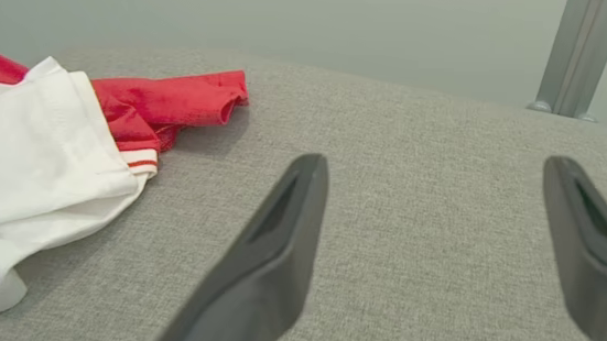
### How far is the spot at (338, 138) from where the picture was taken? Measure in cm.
37.2 centimetres

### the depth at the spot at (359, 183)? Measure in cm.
32.9 centimetres

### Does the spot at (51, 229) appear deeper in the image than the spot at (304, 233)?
Yes

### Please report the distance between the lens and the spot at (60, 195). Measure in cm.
28.3 centimetres

